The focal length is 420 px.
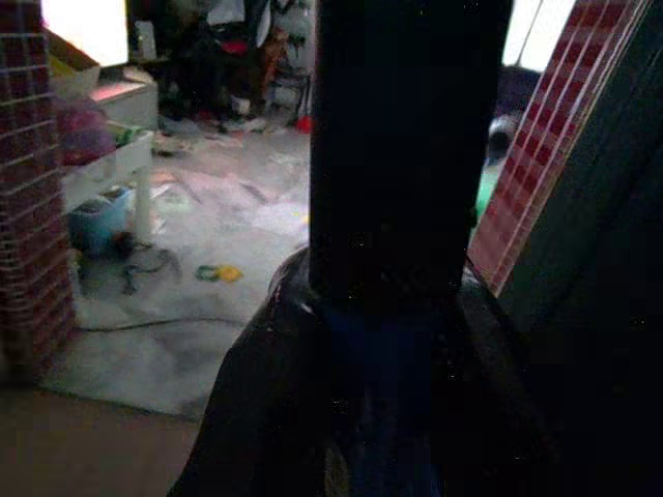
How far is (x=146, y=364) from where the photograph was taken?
3.274 feet

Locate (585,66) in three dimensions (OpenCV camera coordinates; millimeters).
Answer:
(385, -270, 633)

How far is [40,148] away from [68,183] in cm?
17.2

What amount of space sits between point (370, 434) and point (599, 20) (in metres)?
0.748

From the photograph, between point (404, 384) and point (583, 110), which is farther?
point (583, 110)

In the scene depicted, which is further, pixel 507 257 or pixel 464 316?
pixel 507 257

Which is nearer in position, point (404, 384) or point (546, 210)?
point (404, 384)

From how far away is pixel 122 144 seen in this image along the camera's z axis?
117.2cm

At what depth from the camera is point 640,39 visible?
51.9cm

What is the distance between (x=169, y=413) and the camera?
35.52 inches

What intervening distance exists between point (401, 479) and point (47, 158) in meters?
0.916

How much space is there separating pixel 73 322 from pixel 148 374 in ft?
0.723

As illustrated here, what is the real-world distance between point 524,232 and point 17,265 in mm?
888

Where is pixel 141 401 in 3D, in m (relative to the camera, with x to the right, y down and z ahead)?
(-0.412, 0.339, 0.916)

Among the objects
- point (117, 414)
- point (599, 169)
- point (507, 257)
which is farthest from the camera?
point (117, 414)

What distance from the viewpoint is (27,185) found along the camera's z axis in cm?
74.4

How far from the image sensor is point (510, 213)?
75.9 centimetres

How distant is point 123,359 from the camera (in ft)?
3.270

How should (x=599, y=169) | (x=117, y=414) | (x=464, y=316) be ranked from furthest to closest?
(x=117, y=414) → (x=599, y=169) → (x=464, y=316)

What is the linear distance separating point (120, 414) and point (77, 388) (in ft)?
0.401

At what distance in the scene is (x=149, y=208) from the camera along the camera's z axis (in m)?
1.352

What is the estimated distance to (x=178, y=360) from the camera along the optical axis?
1028 millimetres

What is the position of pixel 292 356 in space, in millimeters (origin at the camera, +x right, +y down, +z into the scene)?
(-5, 16, 60)
